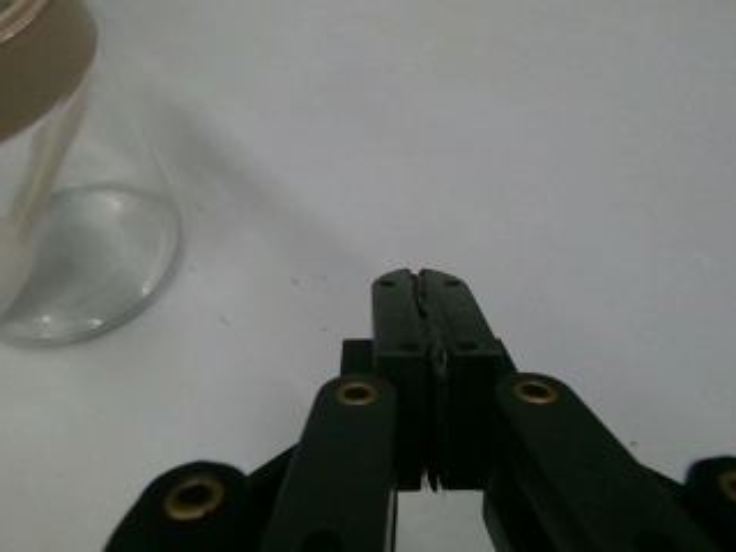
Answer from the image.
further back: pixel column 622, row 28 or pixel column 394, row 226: pixel column 622, row 28
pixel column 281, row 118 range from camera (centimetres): 22.8
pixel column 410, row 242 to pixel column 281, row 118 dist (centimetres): 9.0
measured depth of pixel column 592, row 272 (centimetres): 18.1
